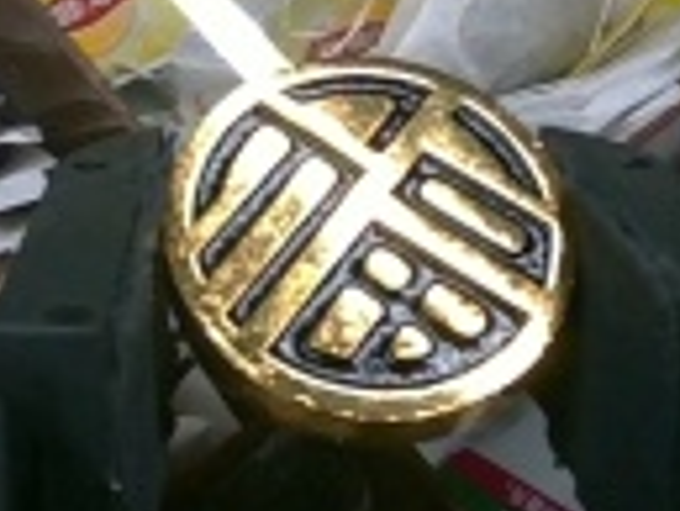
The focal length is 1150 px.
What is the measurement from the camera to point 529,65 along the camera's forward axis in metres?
0.16

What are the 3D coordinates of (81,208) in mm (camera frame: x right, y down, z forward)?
(-20, -4, 88)

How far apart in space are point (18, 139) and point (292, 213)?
0.06 m

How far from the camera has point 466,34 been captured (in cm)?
15.2

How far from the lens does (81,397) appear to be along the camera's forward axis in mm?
71

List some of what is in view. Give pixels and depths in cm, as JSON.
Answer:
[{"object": "round black-and-gold knob", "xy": [366, 223], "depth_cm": 9.3}]

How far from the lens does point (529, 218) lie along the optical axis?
93mm

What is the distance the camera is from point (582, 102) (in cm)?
13.8

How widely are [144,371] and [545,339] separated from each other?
30 mm

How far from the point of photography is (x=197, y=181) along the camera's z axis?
0.308ft

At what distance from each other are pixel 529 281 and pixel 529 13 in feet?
0.25

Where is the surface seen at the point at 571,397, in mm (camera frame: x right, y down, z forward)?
(18, 11, 93)

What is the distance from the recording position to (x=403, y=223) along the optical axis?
93 mm

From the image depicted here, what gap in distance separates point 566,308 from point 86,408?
3.9cm

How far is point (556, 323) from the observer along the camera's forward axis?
0.292 ft
